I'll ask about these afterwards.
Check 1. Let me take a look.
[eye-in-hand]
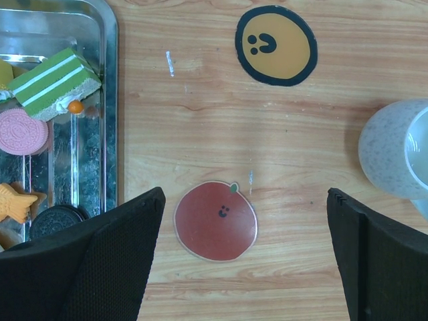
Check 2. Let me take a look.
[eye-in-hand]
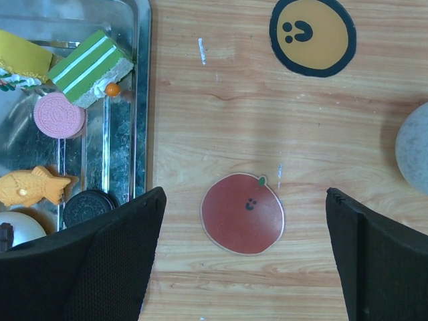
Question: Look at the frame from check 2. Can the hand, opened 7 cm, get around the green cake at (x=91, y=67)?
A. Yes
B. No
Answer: A.

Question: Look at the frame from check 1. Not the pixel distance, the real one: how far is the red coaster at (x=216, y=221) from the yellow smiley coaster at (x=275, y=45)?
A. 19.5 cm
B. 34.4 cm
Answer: A.

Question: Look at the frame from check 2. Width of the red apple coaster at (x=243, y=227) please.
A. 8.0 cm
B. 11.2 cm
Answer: A.

